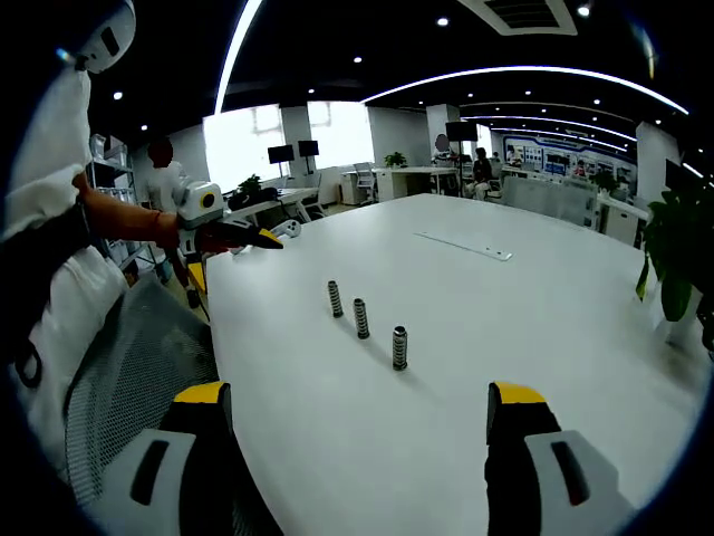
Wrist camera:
Which of these is closer to the viewer: pixel (x=338, y=249) or pixel (x=282, y=133)?
=> pixel (x=338, y=249)
At what distance from the camera does pixel (x=403, y=108) appear, in meters? Roughly is fine. Leave out the unit.
=> 5.2
Tell me how far it is between pixel (x=282, y=133) and pixel (x=338, y=249). Measure in meters. Roughly is fine. Leave out the unit.
=> 4.7
What's the distance from my viewpoint to pixel (x=392, y=198), in meters? Roughly is fine. Leave out the unit.
=> 4.0
Find the depth of pixel (x=327, y=318). Measure in meters. Roughly is fine. Leave out the unit.
=> 0.4
Is pixel (x=485, y=355) or pixel (x=377, y=104) the nearer one?
=> pixel (x=485, y=355)
